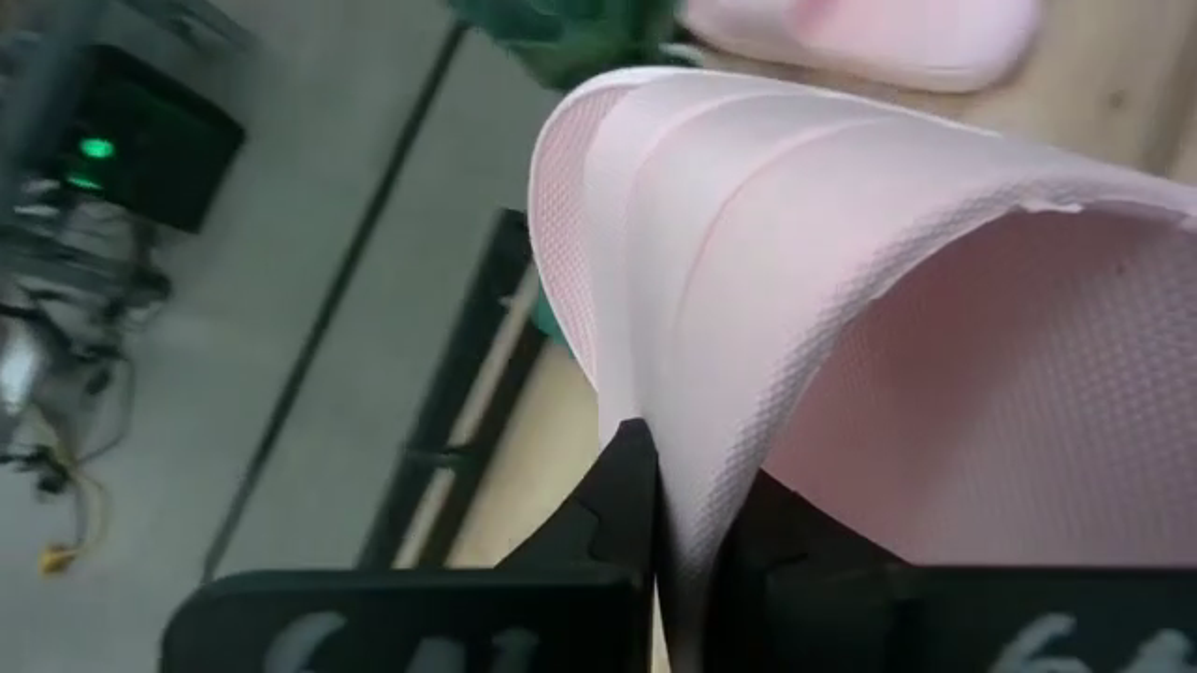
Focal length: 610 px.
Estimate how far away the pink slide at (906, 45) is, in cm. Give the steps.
Actual size ≈ 21.1 cm
Edge pixels: (715, 45), (1027, 45)
Apparent size = 1027 − 715 = 312 px
Distance from the camera = focal length × actual size / apparent size = 610 × 21.1 / 312 = 41.3 cm
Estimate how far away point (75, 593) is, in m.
2.099
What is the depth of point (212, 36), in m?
2.552
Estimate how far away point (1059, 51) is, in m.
0.375
